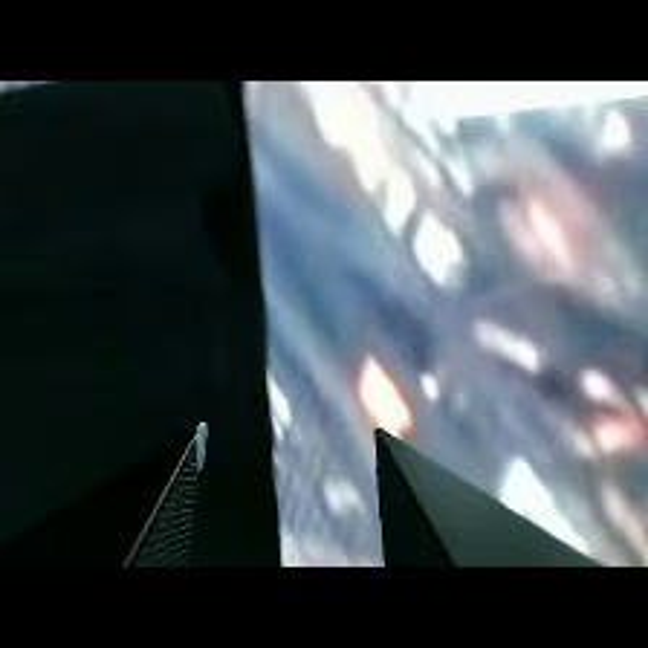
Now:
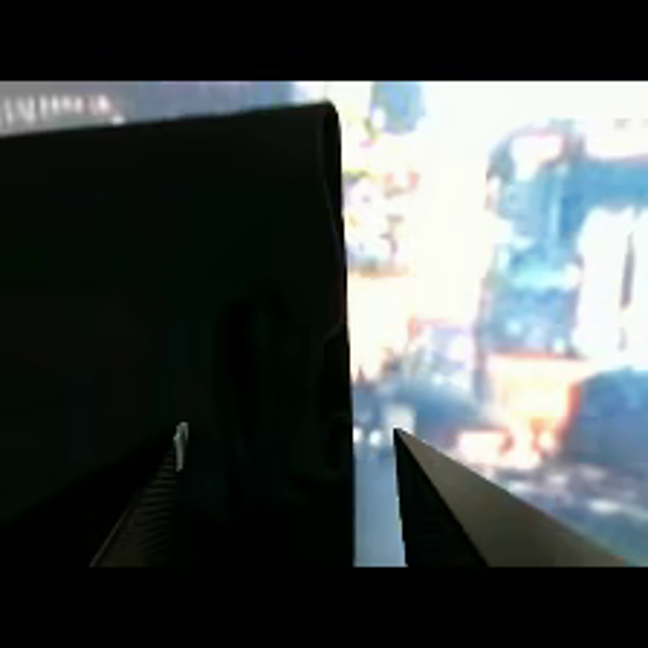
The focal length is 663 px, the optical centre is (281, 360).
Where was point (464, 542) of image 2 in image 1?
on the gripper
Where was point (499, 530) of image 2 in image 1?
on the gripper
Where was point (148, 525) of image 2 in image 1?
on the gripper
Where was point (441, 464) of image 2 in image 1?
on the gripper
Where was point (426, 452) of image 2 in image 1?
on the gripper
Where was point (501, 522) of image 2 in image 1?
on the gripper
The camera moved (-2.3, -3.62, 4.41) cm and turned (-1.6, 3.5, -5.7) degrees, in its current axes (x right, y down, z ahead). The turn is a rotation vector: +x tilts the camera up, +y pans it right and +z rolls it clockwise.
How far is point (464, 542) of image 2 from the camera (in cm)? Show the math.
Same point in image 1: it moves with the camera, so can't triangulate
Estimated depth ~ 14.3 cm
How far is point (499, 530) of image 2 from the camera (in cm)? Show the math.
Same point in image 1: it moves with the camera, so can't triangulate
Estimated depth ~ 13.4 cm
